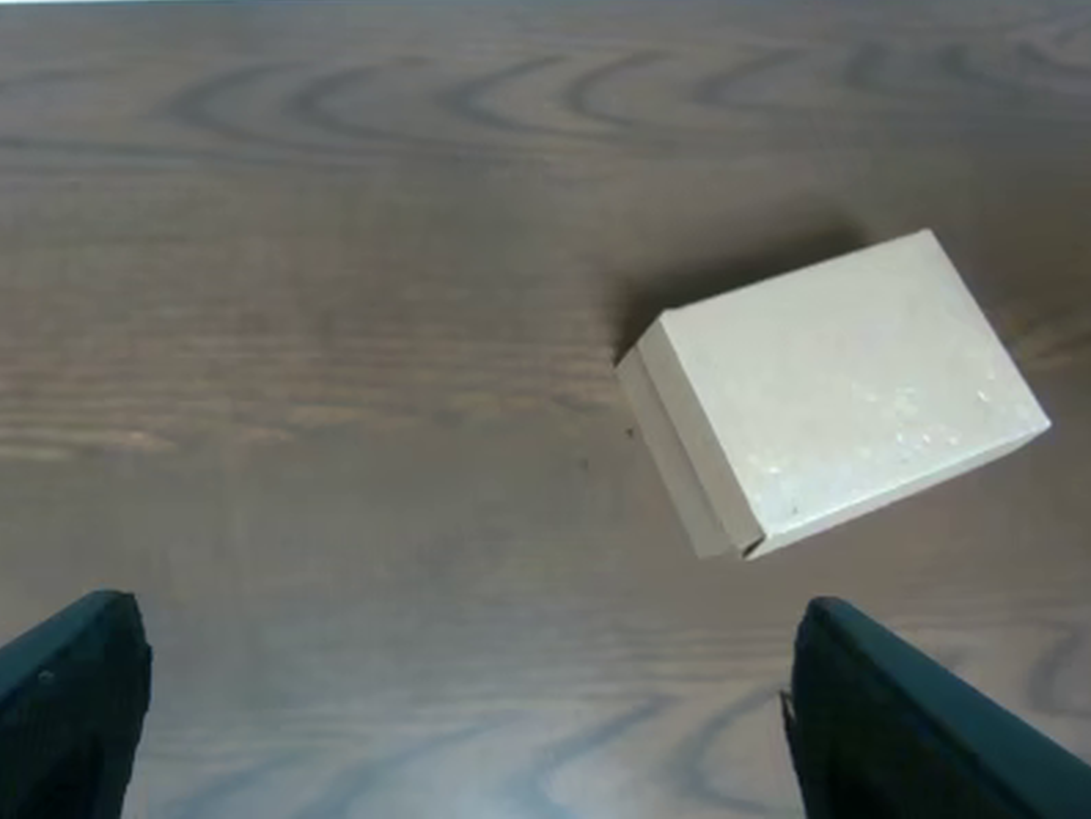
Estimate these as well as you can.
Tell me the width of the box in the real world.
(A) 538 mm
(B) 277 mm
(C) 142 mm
C
